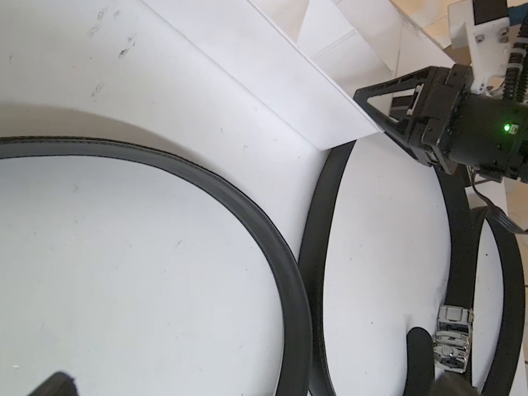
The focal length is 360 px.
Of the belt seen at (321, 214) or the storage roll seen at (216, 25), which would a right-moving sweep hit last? The belt
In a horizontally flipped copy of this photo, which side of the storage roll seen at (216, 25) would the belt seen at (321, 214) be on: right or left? Left
